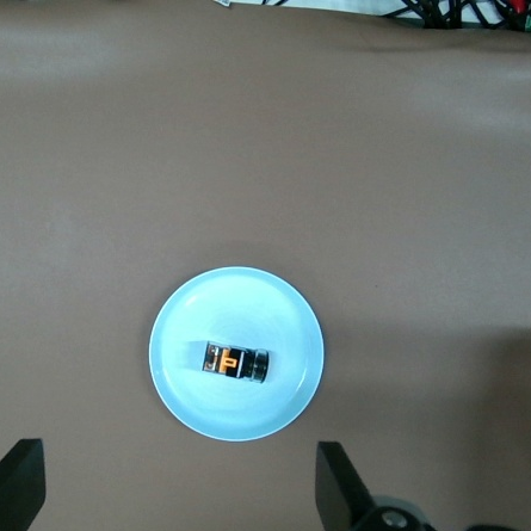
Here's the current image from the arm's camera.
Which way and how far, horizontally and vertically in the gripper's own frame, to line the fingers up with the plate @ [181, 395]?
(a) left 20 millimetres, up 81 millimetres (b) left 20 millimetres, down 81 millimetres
b
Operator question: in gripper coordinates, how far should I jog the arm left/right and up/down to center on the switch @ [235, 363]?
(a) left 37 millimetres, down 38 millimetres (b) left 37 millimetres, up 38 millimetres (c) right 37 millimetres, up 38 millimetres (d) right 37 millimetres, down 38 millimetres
d
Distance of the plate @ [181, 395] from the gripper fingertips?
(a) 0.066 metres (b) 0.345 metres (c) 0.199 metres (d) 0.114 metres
b
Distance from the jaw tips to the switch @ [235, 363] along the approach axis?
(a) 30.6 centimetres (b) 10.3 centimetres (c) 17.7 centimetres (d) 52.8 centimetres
a
